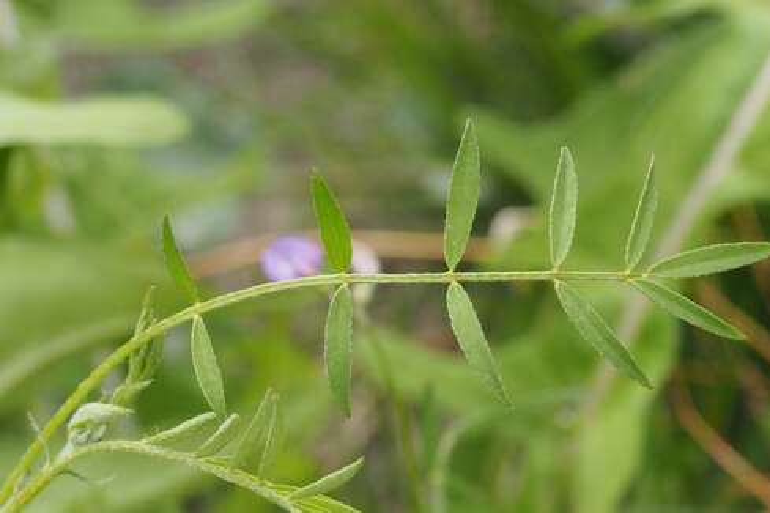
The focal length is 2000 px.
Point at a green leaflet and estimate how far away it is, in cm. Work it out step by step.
Position in the image: (462, 197)
Opposite edges: (452, 269), (471, 120)
Apparent size = √((471 - 452)² + (269 - 120)²) = 150 px
Real size ≈ 1.7 cm
Distance = focal length · real size / apparent size = 2000 · 1.7 / 150 = 22.7 cm
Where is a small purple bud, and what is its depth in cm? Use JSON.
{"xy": [292, 258], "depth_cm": 31.3}
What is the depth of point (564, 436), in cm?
41.2
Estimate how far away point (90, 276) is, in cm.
41.1
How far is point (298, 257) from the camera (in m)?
0.31
